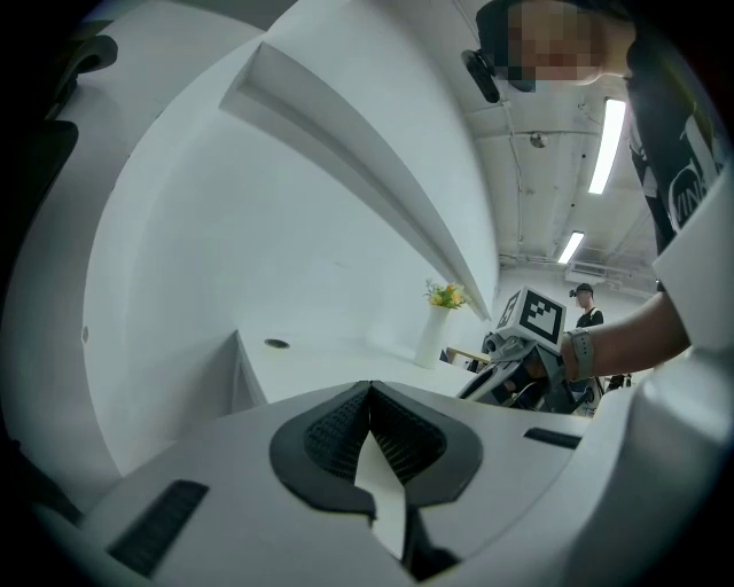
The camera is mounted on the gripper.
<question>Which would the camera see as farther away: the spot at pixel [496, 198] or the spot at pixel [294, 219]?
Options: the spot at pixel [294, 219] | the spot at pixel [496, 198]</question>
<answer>the spot at pixel [496, 198]</answer>
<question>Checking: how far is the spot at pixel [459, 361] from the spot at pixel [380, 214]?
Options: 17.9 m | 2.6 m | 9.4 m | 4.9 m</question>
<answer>2.6 m</answer>
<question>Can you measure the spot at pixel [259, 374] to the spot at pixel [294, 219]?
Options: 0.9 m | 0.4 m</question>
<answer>0.4 m</answer>
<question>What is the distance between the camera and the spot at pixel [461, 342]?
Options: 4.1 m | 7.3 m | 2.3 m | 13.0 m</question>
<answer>2.3 m</answer>
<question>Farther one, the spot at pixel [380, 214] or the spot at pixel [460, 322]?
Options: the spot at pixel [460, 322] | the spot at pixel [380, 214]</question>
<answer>the spot at pixel [460, 322]</answer>
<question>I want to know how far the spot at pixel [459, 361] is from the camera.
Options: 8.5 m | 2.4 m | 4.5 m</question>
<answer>2.4 m</answer>
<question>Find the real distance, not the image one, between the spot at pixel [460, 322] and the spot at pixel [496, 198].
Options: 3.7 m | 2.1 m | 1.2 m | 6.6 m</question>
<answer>2.1 m</answer>
